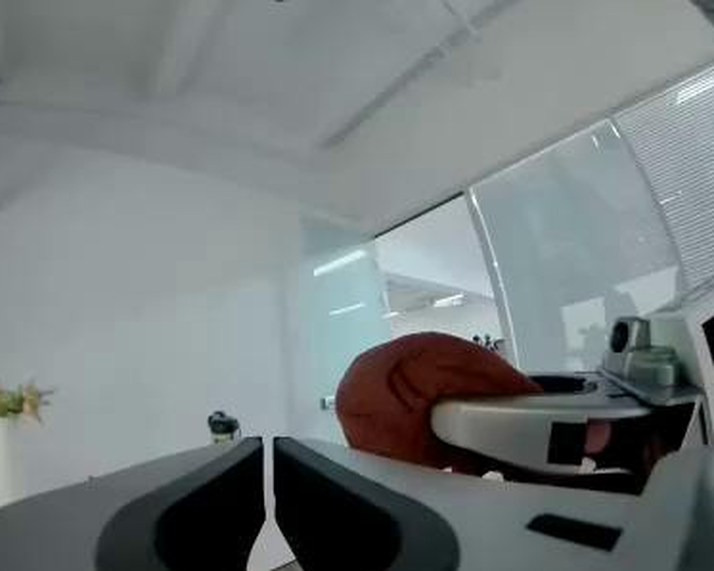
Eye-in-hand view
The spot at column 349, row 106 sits 98.4 inches from the camera.
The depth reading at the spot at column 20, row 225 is 29.4 inches.
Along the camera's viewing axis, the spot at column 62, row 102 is 40.5 inches out.
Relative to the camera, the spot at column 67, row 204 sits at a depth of 37.4 inches.
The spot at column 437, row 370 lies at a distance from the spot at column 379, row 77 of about 111.3 inches.
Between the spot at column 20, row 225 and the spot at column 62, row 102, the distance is 38.7 inches.
